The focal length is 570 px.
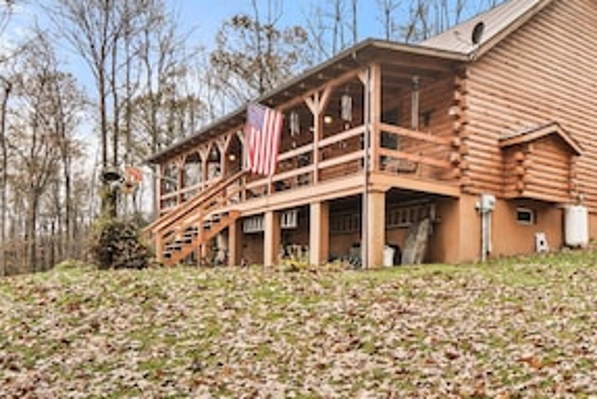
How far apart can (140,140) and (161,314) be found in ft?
78.3

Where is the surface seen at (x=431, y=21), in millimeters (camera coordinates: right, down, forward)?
(7905, -10143, 33294)

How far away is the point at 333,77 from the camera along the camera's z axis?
16.1 metres

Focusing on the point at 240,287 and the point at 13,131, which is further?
the point at 13,131

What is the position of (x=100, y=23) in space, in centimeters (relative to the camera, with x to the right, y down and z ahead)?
(-833, -768, 3013)

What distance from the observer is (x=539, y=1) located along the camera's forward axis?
53.1 feet

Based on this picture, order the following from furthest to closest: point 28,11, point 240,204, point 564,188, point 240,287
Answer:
point 28,11 > point 240,204 > point 564,188 > point 240,287

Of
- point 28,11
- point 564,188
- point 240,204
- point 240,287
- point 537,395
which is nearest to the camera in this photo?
point 537,395

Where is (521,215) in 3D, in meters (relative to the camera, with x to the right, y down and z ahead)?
(6.50, 0.41, 15.63)

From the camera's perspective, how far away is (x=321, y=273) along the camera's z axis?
13011 mm

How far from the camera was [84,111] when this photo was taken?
32504 millimetres

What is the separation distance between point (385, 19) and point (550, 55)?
18.5 metres

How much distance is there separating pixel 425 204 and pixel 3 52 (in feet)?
63.2

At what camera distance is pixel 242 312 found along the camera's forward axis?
9993mm

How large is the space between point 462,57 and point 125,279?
9720 mm

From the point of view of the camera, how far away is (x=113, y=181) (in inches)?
786

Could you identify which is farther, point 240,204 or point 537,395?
point 240,204

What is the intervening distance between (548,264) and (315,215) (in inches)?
253

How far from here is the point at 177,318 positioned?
9971 millimetres

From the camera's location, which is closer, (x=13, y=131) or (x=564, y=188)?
(x=564, y=188)

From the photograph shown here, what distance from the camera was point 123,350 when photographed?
28.8ft

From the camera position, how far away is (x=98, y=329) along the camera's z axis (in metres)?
9.90

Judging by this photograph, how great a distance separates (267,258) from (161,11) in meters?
17.5
